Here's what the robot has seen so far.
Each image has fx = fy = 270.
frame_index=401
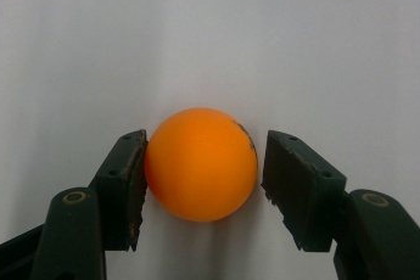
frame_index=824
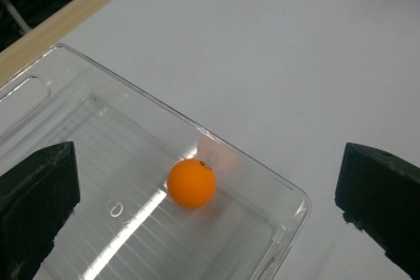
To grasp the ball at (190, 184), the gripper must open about 4 cm.
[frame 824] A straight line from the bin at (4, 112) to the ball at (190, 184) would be 19 cm long.
